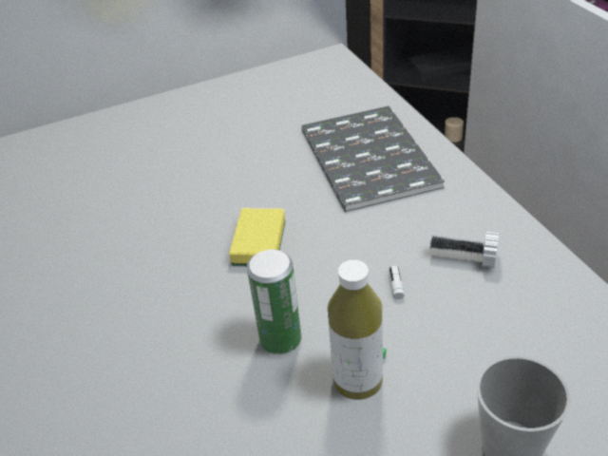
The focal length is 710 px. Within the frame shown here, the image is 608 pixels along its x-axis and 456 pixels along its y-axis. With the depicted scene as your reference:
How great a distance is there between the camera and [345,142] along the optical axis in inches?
46.75

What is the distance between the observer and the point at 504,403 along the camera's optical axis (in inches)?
29.87

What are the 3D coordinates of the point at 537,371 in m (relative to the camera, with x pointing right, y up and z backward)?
(0.238, -0.147, -0.723)

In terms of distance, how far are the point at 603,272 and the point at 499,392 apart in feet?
2.769

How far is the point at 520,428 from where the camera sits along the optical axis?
662 mm

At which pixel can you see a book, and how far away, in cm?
(370, 159), 114.5 cm

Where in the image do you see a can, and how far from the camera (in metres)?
(275, 301), 0.807 metres

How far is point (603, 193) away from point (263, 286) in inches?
34.98

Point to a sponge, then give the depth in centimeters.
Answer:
[256,234], 100.7 centimeters

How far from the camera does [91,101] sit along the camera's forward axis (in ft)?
4.382

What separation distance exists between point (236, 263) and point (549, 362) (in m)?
0.430

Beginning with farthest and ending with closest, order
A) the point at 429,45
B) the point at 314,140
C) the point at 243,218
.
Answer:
the point at 429,45 → the point at 314,140 → the point at 243,218

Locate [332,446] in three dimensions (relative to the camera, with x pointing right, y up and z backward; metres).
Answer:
(0.031, -0.238, -0.773)

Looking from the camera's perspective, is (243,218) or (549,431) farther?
(243,218)

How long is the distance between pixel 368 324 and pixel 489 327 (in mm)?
222

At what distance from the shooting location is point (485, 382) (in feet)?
2.374

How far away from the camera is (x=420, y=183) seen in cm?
108.7

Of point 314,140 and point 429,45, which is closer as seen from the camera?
point 314,140

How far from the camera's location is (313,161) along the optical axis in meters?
1.175

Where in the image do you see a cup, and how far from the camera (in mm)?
(520,405), 757 mm

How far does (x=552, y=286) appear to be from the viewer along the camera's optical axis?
3.033 feet
